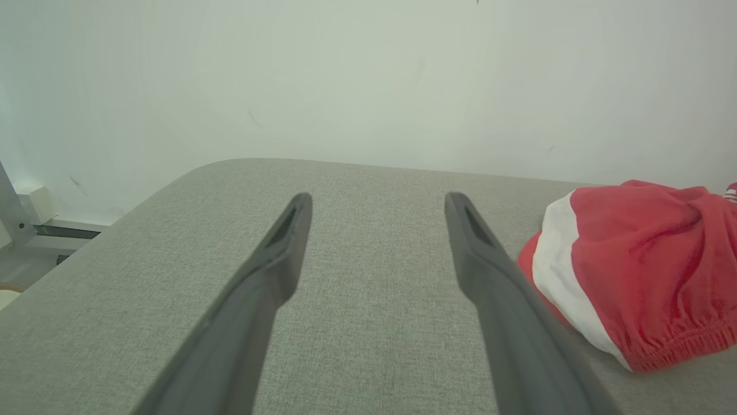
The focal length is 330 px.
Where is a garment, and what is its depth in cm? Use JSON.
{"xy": [654, 268], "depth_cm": 20.7}
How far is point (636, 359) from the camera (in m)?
0.199
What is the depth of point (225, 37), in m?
0.582
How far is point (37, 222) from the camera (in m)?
0.749
